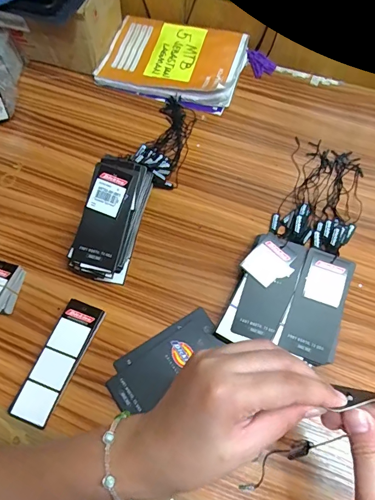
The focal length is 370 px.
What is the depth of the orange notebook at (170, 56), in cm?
56.7
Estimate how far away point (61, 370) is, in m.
0.362
